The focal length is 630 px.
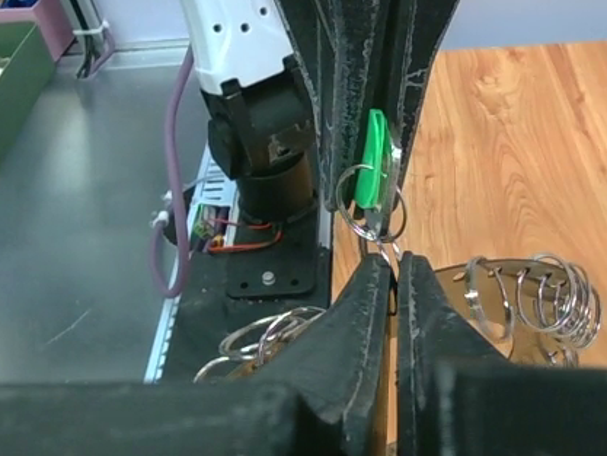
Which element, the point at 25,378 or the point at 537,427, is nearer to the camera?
the point at 537,427

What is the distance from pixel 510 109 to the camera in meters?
0.620

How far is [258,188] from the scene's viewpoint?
20.05 inches

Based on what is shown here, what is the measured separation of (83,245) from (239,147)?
0.635ft

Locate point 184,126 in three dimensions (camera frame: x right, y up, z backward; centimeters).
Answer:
(-12.2, 10.7, -67.5)

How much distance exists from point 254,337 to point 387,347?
390mm

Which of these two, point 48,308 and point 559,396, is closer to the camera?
point 559,396

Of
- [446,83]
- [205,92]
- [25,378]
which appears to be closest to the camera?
[205,92]

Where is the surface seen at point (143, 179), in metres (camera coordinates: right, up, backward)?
(-0.149, 0.047, -0.622)

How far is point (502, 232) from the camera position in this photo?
20.15 inches

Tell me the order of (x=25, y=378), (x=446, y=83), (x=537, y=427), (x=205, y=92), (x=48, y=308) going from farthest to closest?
1. (x=446, y=83)
2. (x=48, y=308)
3. (x=25, y=378)
4. (x=205, y=92)
5. (x=537, y=427)

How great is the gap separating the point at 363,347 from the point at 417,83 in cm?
6.5

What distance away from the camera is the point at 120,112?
2.315 feet

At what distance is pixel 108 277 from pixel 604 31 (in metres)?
0.630

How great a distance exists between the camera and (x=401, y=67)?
130mm

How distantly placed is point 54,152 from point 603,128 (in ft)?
1.820

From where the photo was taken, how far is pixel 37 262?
22.29 inches

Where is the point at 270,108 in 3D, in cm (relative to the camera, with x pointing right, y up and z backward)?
(-2.2, 8.5, -44.8)

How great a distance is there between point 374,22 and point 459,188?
0.448 m

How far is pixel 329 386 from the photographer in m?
0.076

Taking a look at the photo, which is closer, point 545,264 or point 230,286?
point 545,264

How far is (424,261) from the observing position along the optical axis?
136mm

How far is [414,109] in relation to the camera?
0.446 feet
